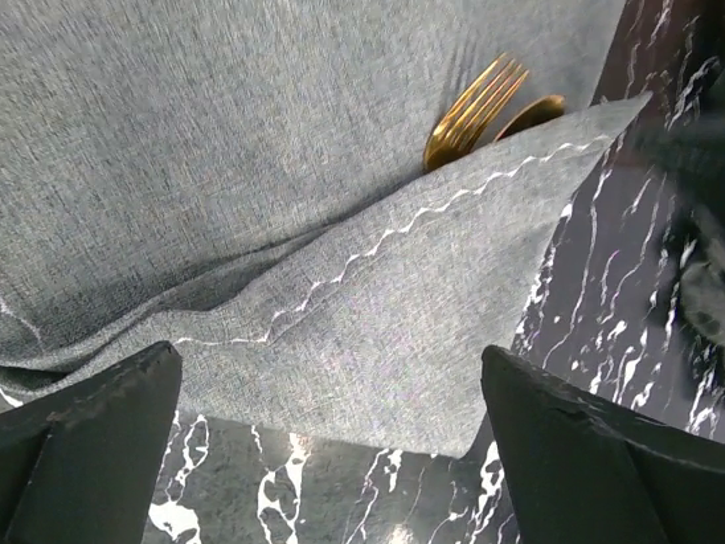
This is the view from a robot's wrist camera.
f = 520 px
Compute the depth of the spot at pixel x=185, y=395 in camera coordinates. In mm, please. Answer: 215 mm
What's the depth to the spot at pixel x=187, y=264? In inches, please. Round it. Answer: 8 in
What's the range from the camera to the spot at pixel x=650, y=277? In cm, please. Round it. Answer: 42 cm
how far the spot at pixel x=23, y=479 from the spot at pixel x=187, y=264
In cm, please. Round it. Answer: 14 cm
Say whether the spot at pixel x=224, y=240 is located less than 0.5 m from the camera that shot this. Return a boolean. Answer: True
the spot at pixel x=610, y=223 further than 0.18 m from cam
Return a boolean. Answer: True
